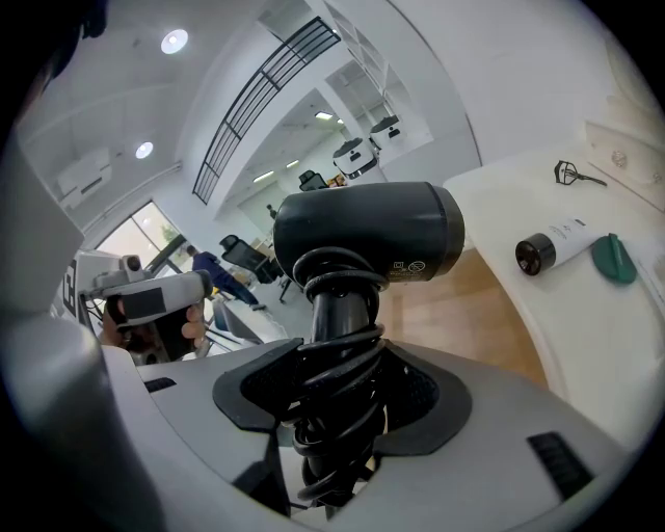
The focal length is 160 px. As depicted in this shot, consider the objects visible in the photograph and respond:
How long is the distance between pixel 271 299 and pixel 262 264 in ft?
3.331

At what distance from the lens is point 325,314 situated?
0.298 ft

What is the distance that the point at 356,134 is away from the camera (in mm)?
2248

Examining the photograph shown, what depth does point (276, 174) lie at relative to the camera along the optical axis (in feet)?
15.246

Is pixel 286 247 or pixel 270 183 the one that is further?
pixel 270 183

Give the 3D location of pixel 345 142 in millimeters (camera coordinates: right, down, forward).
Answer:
(125, -1703, 1887)

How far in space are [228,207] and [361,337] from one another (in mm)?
5947

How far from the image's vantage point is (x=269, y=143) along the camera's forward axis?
302.1cm

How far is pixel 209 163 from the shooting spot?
323.1 centimetres

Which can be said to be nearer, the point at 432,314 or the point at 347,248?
the point at 347,248

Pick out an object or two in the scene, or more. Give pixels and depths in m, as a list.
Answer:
- hair dryer (369, 238): 0.094 m

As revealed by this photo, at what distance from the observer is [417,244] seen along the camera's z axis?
0.091 metres

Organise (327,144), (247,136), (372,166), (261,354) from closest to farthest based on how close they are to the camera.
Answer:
(261,354)
(372,166)
(247,136)
(327,144)

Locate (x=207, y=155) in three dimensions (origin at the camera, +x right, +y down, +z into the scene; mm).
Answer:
(-3558, -2984, 3058)

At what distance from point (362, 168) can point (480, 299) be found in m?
2.285

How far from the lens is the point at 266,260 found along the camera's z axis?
1.619m

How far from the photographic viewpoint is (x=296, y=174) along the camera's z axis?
4717 millimetres

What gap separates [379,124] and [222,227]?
5115mm
